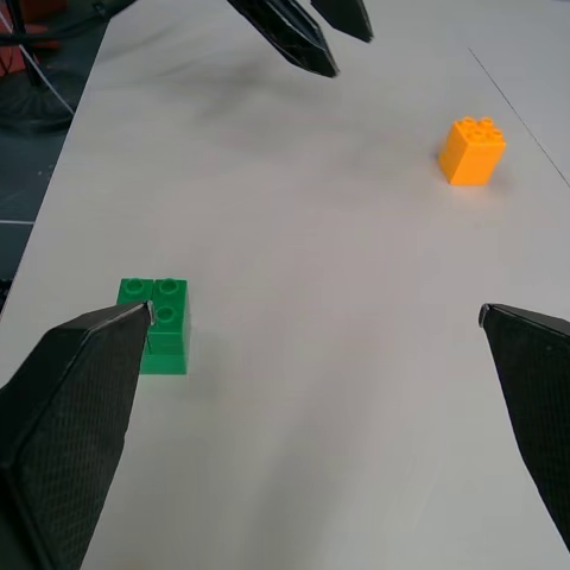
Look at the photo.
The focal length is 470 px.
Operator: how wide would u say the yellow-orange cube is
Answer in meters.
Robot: 0.038m
